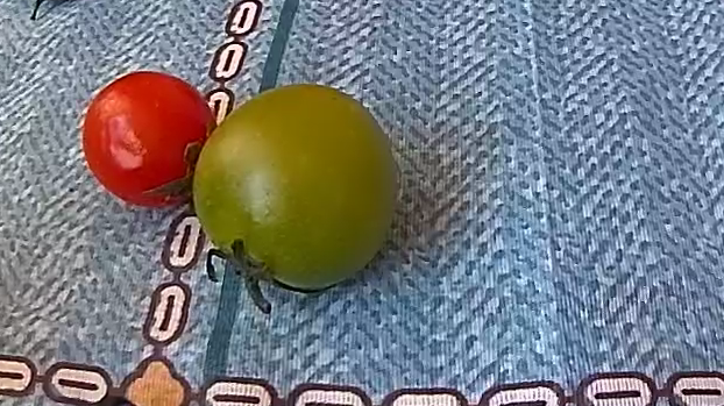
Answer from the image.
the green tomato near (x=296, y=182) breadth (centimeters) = 3
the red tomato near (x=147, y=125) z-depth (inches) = 5
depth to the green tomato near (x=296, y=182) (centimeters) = 11
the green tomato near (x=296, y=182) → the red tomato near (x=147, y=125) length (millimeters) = 38
